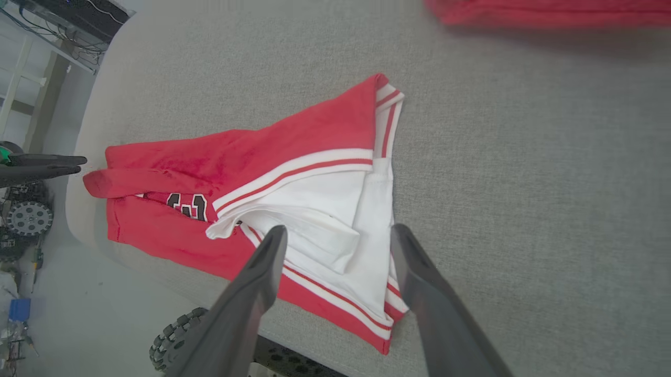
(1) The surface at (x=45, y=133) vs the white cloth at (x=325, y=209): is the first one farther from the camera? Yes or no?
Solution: Yes
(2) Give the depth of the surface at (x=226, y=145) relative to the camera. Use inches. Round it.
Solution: I'd say 10 in.
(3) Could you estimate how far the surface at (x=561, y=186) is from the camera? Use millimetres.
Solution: Roughly 146 mm from the viewpoint.
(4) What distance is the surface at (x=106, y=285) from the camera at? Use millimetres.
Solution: It's roughly 1061 mm from the lens.
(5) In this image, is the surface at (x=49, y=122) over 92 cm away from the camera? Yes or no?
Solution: Yes
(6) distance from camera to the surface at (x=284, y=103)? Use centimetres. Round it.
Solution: It's about 25 cm away.
